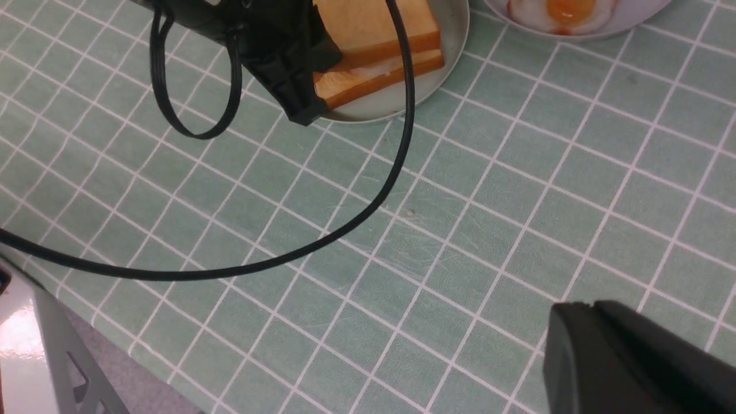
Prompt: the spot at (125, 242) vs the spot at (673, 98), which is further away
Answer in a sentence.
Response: For the spot at (125, 242) versus the spot at (673, 98), the deeper object is the spot at (125, 242).

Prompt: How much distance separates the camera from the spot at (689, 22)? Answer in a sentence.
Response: Measured from the camera, the spot at (689, 22) is 17.1 inches away.

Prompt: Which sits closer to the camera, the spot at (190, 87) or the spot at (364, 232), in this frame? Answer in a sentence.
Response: For the spot at (190, 87) versus the spot at (364, 232), closer to the camera is the spot at (364, 232).

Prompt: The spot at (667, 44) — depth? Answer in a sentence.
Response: The z-distance from the camera to the spot at (667, 44) is 17.0 inches.

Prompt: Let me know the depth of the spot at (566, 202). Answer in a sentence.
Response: The distance between the lens and the spot at (566, 202) is 16.3 inches.

